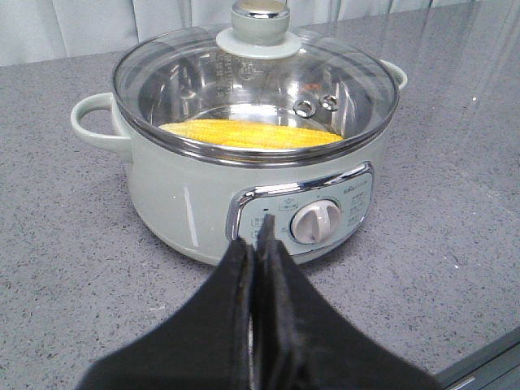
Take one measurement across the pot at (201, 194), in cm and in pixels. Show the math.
True size ≈ 23.9 cm
Edge pixels: (116, 66), (370, 203)
Apparent size = √((370 - 116)² + (203 - 66)²) = 289 px
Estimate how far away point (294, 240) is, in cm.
29.5
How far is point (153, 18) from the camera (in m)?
0.67
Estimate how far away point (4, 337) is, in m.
0.30
